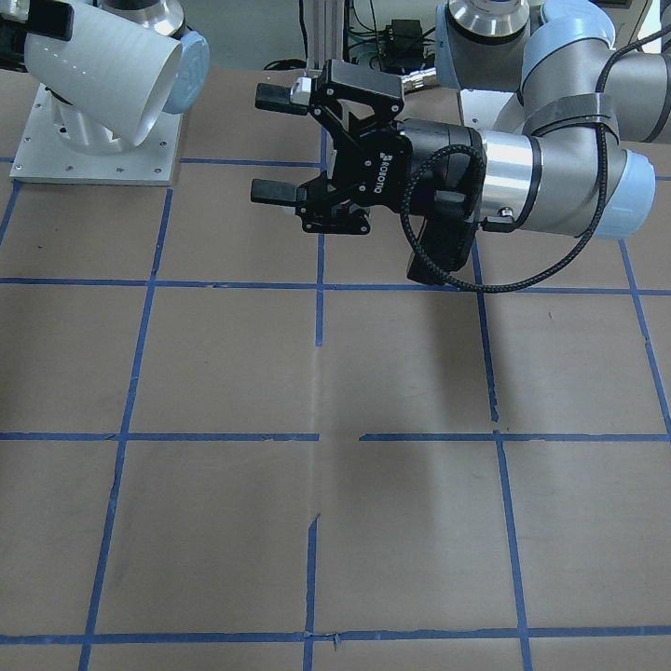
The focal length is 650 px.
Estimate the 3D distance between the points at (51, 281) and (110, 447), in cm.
28.6
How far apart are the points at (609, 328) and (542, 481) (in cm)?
26.6
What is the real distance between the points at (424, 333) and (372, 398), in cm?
13.0
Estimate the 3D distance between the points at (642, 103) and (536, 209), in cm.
14.1
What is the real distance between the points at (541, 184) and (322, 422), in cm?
46.6
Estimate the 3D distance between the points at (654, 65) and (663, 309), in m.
0.512
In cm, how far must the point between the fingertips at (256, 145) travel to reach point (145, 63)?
10.5
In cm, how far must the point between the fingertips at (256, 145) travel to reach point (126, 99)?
10.6
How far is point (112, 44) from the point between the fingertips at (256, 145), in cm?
12.3
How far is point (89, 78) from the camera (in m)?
0.428
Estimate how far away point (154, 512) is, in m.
0.796
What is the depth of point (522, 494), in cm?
82.8
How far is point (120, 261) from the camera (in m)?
0.978
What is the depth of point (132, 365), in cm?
89.4
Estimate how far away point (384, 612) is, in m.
0.750
